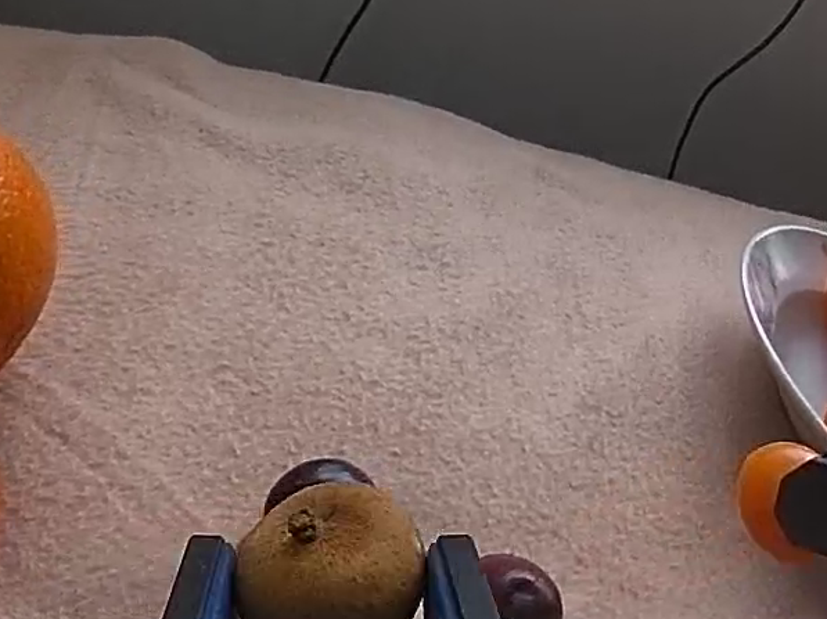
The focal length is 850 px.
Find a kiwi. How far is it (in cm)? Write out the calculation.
Position in the image: (328, 580)
Edges: (236, 574), (423, 574)
Apparent size = 423 - 236 = 187 px
True size ~ 2.6 cm
Distance from the camera = focal length * true size / apparent size = 850 * 2.6 / 187 = 11.8 cm
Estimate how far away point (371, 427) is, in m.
0.22
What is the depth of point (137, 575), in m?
0.17
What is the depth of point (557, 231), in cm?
31.5
